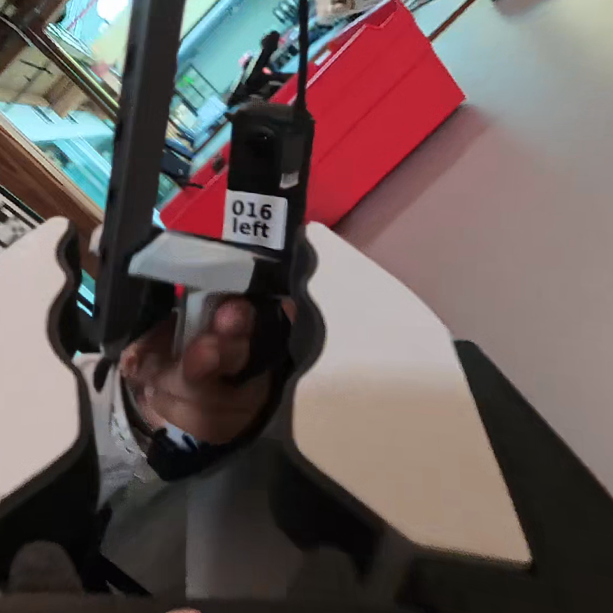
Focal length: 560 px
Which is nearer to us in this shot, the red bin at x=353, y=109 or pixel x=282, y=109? Closer: pixel x=282, y=109
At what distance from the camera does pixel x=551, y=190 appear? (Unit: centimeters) It's roughly 30 cm from the lens.
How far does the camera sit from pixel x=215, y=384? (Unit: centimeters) That's 25 cm.
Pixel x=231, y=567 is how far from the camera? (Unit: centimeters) Roughly 26 cm from the viewpoint.
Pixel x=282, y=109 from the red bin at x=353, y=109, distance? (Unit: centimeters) About 17 cm, straight-line.
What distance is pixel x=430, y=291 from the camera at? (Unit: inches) The depth is 12 in.
